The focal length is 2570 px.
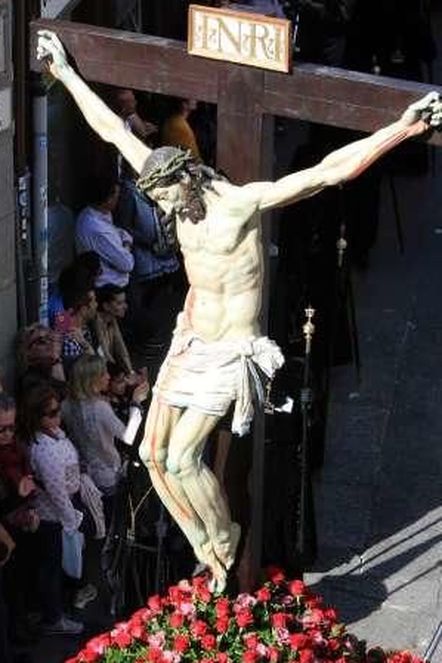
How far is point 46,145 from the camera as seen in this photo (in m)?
16.4

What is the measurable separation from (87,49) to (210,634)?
8.30 ft

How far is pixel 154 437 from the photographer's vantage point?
10730 mm

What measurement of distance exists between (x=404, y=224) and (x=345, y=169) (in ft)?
36.2

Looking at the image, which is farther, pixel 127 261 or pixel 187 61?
pixel 127 261

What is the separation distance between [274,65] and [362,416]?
7.25 m

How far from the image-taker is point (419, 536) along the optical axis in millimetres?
15832

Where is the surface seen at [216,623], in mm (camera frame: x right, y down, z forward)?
(-19, 1238, 10877)

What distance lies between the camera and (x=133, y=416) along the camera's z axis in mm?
14713

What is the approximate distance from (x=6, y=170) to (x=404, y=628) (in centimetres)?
349

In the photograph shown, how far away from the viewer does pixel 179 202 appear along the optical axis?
10374mm

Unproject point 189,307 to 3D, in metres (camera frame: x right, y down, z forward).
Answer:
(-0.13, -0.10, 10.70)

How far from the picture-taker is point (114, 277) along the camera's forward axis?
17004mm

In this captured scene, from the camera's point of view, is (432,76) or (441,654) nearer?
(441,654)

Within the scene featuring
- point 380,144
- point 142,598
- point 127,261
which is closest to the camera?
point 380,144

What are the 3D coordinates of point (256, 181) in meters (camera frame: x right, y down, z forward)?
(0.15, -0.62, 10.57)

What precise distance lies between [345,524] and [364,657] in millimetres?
4776

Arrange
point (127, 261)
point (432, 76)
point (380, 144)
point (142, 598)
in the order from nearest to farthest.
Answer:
1. point (380, 144)
2. point (142, 598)
3. point (127, 261)
4. point (432, 76)

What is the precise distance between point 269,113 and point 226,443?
4.68 ft

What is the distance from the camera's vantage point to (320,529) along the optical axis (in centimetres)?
1589

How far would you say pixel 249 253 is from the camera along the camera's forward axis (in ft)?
34.4

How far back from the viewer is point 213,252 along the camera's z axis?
10473mm
